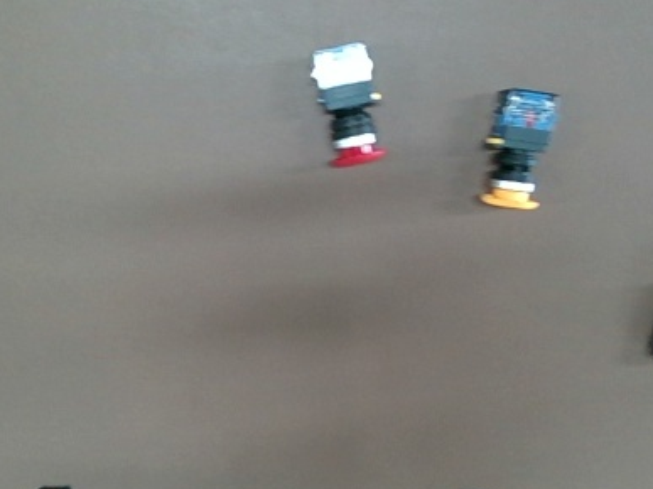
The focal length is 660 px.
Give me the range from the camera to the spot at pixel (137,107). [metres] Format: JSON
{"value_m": 0.456}

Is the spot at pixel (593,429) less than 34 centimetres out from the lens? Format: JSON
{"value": false}

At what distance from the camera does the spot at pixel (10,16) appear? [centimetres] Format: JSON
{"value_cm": 43.8}

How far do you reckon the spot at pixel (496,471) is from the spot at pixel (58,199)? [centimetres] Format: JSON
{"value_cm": 40.9}

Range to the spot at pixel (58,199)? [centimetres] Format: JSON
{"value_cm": 46.8}

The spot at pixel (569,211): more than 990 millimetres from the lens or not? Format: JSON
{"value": false}

